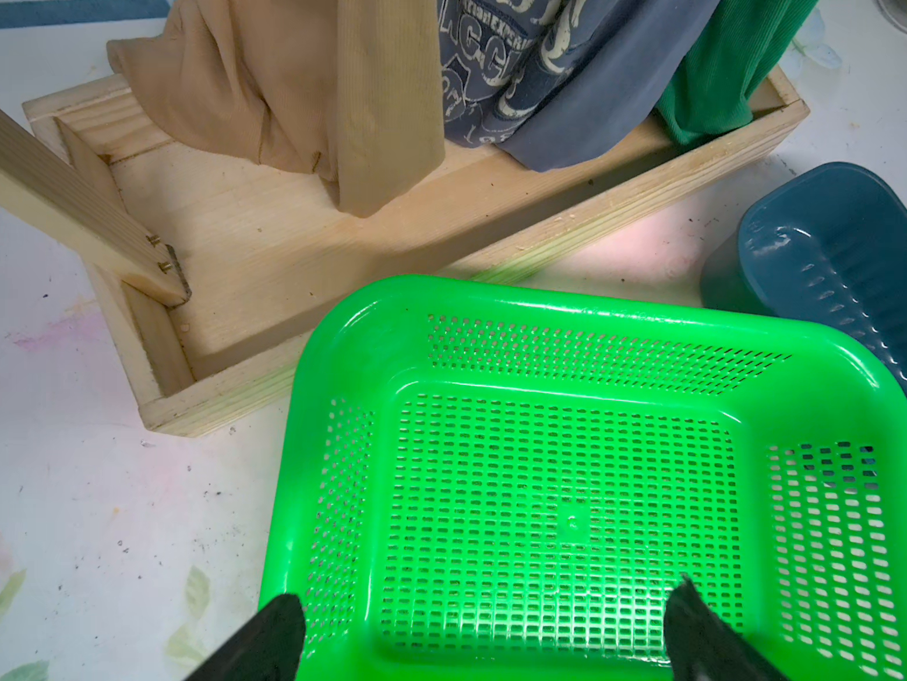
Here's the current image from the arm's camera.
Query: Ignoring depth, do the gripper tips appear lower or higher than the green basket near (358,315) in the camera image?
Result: lower
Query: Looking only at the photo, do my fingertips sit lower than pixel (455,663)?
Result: no
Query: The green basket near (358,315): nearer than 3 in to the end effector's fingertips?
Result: no
